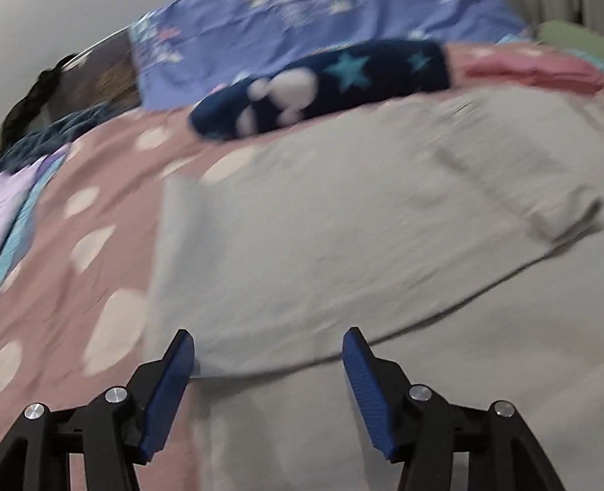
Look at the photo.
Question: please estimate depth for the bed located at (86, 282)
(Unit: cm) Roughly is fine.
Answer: Approximately 25 cm.

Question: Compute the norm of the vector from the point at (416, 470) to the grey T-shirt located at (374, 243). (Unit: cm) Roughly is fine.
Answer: Approximately 12 cm.

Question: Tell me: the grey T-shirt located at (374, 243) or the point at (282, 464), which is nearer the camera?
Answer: The point at (282, 464).

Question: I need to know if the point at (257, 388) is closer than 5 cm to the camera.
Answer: No.

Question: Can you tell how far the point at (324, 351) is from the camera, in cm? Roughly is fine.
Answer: Approximately 13 cm.

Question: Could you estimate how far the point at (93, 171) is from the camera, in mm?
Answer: Approximately 445 mm.

